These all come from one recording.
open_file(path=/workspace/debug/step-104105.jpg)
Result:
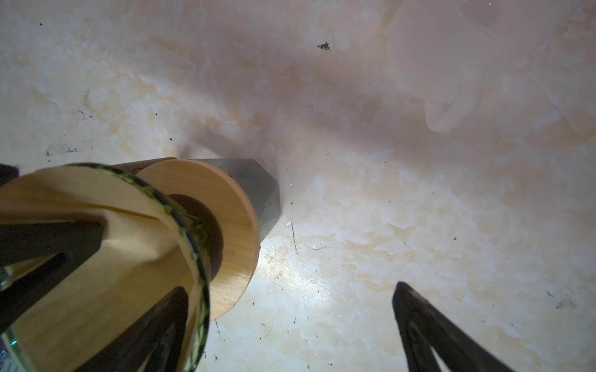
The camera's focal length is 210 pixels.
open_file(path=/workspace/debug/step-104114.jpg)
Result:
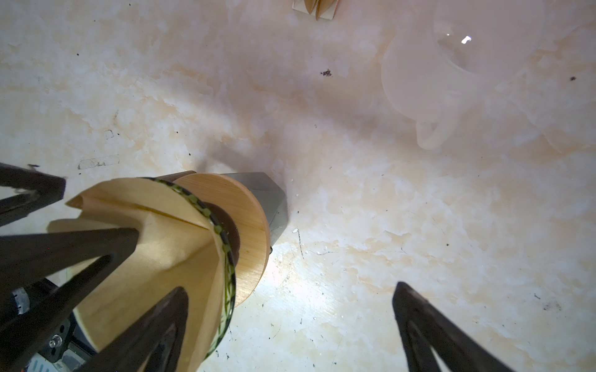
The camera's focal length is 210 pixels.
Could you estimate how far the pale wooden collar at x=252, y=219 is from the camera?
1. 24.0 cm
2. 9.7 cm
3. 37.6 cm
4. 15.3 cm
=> 4. 15.3 cm
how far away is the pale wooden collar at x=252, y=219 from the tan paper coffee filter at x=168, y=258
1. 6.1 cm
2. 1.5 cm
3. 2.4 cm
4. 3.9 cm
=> 1. 6.1 cm
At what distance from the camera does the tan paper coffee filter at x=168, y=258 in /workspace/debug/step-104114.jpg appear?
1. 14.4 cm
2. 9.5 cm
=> 1. 14.4 cm
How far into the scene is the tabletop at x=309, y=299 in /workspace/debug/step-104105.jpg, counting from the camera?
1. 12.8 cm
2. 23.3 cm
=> 2. 23.3 cm
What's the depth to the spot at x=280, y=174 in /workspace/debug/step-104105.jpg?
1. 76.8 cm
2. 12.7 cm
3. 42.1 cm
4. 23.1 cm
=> 4. 23.1 cm
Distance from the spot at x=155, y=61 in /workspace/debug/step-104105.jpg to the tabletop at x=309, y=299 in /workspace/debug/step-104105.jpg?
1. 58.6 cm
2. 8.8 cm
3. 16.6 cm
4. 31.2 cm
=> 4. 31.2 cm
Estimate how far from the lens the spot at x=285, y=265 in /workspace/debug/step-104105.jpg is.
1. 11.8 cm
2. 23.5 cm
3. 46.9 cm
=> 2. 23.5 cm
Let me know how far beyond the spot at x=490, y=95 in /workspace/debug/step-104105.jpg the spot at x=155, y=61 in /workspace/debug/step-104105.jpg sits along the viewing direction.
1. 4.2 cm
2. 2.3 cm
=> 1. 4.2 cm
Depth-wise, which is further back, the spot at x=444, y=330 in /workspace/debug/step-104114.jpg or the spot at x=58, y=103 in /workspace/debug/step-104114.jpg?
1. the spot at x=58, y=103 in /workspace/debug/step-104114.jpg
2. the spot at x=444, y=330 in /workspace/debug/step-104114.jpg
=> 1. the spot at x=58, y=103 in /workspace/debug/step-104114.jpg
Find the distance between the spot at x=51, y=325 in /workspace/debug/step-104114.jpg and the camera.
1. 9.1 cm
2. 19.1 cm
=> 1. 9.1 cm
